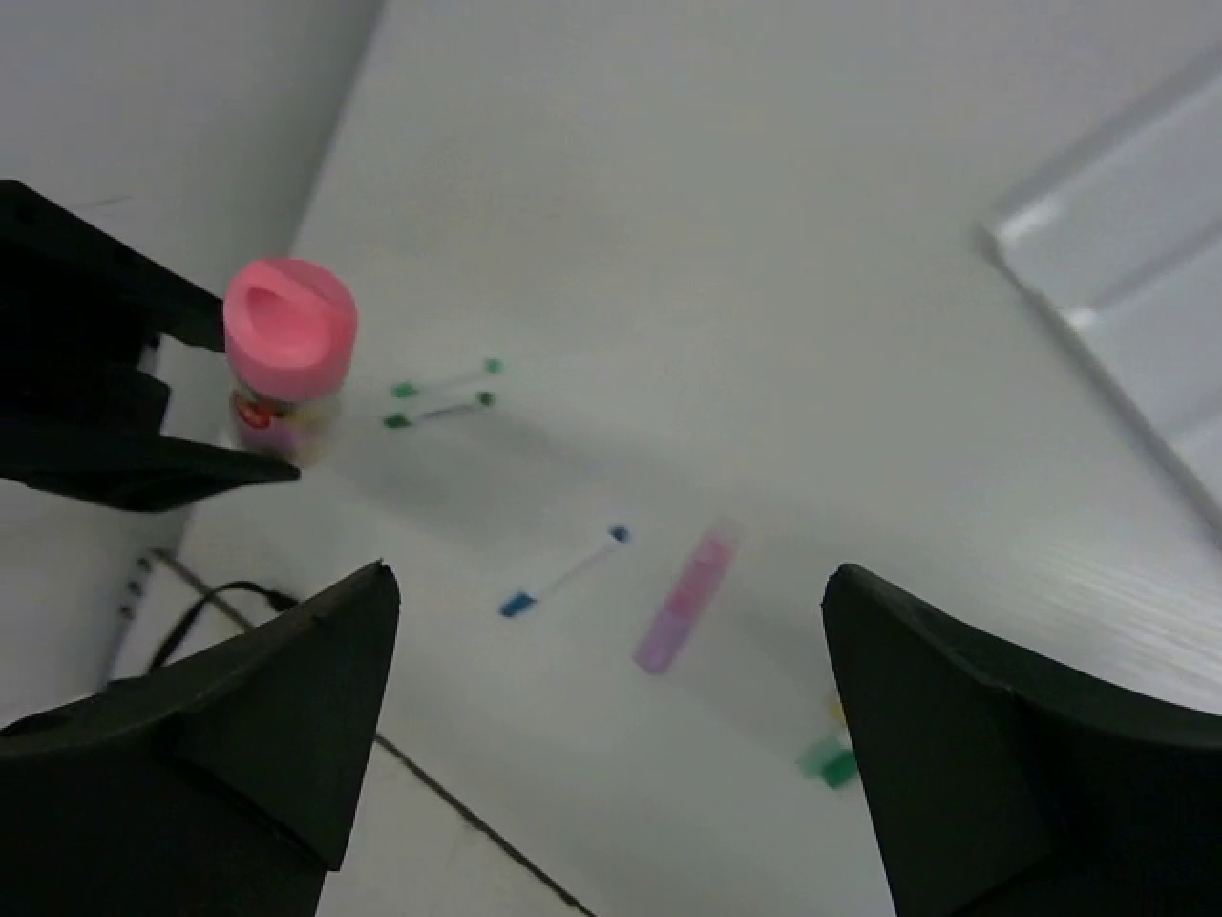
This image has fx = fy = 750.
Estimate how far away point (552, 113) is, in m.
0.66
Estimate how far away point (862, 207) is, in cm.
49.9
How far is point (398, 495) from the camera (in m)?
0.67
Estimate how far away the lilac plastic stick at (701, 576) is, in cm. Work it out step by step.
Physical size ≈ 11.6 cm
Opposite edges: (646, 671), (732, 524)
Size in pixels = √((732 - 646)² + (671 - 524)²) = 170 px
Distance = focal length × physical size / size in pixels = 750 × 11.6 / 170 = 51.2 cm
